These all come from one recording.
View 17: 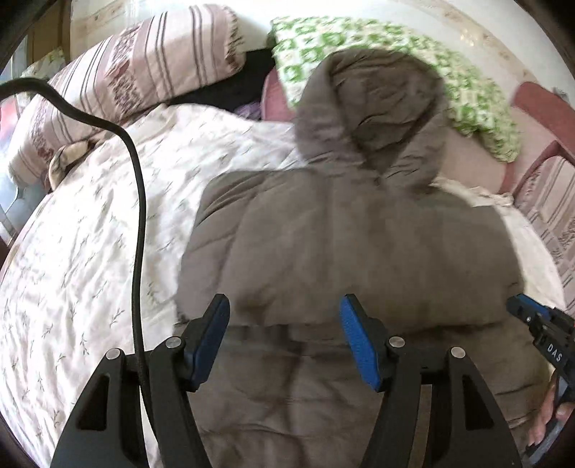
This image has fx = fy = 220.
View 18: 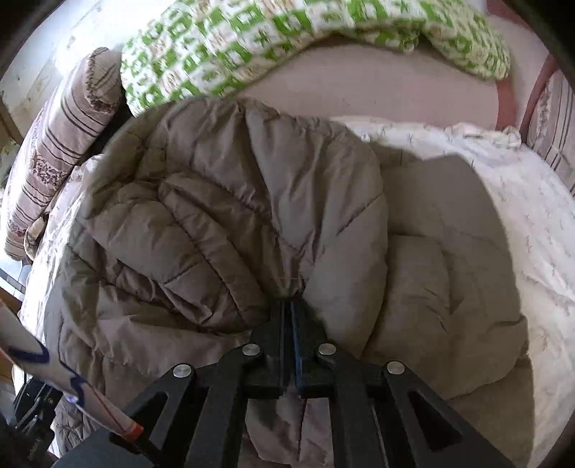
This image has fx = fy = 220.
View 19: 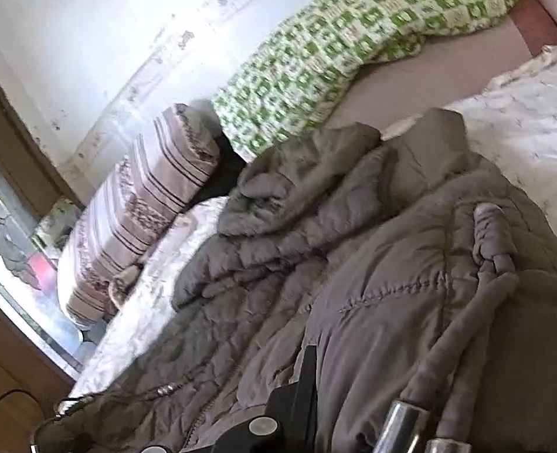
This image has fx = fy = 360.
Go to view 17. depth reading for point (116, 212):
25.8 cm
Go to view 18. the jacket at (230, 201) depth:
11.8 cm
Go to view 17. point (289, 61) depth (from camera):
31.6 cm
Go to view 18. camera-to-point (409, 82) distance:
22.4 cm
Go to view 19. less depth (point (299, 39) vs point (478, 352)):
point (478, 352)
